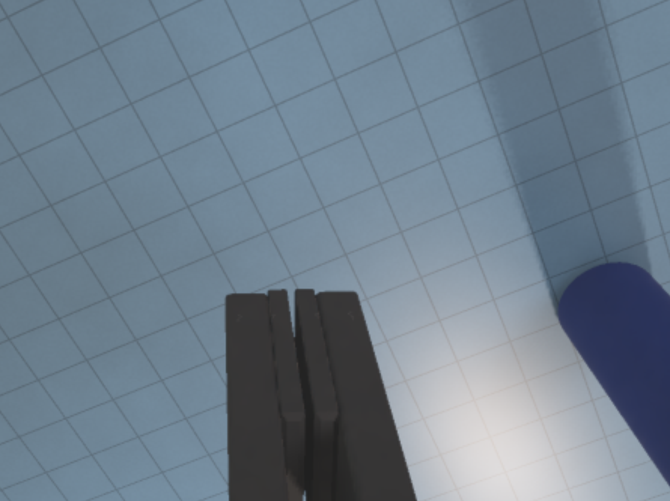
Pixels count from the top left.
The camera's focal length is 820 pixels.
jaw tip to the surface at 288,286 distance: 11.6 cm.
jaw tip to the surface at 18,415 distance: 15.1 cm.
